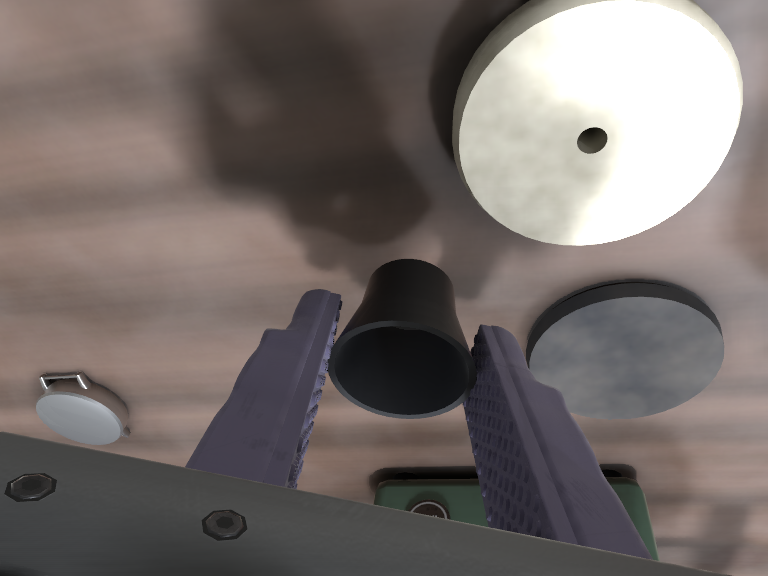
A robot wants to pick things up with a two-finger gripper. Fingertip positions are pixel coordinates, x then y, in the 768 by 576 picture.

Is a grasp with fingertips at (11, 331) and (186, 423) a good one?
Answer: No

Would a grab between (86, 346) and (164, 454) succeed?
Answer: No

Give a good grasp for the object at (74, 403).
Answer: [[12, 373], [148, 432]]

